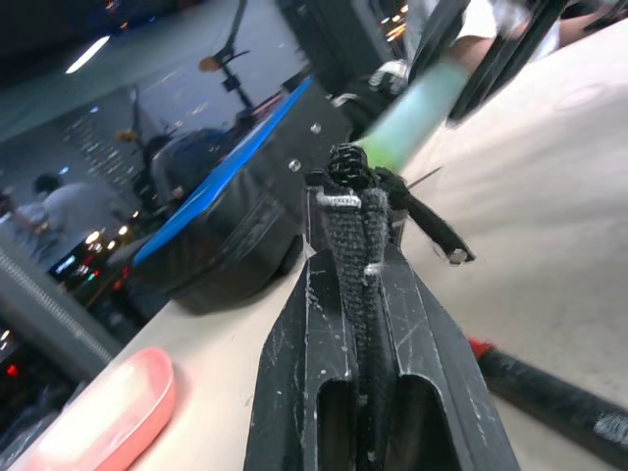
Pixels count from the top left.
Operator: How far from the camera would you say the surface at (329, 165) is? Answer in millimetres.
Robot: 81 mm.
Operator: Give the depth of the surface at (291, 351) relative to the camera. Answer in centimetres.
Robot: 6.3 cm.
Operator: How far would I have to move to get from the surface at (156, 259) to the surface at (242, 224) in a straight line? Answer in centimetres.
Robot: 11.0 cm.
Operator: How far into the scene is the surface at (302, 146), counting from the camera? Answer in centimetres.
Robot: 48.3 cm.
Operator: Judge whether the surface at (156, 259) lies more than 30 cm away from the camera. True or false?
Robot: True.
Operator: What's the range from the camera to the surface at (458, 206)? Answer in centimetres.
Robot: 34.0 cm.
